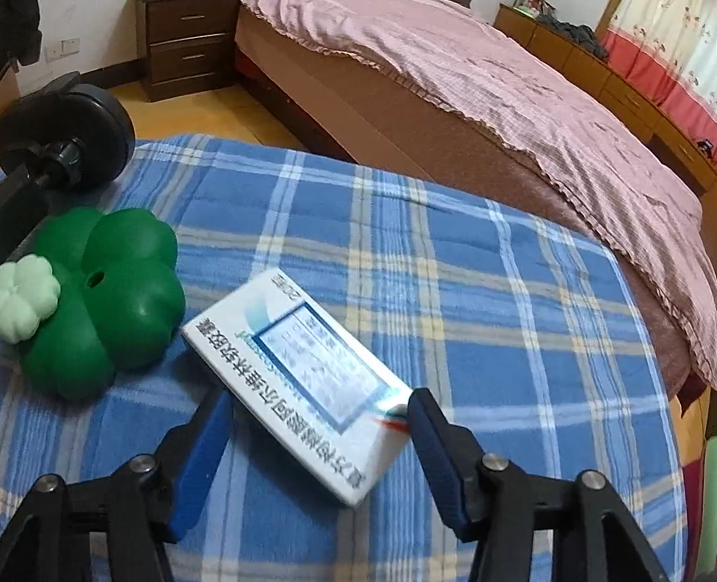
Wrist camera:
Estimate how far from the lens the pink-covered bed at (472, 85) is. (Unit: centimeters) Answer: Roughly 70.7 cm from the viewpoint.
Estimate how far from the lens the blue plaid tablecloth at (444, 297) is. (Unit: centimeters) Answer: Roughly 18.7 cm from the viewpoint.
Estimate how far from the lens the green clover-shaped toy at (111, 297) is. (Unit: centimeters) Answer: Roughly 10.8 cm from the viewpoint.
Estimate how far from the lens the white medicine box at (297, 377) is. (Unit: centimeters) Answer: Roughly 12.2 cm from the viewpoint.
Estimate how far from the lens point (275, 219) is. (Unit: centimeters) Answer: Roughly 18.6 cm from the viewpoint.
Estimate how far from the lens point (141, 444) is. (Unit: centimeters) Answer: Roughly 10.5 cm from the viewpoint.
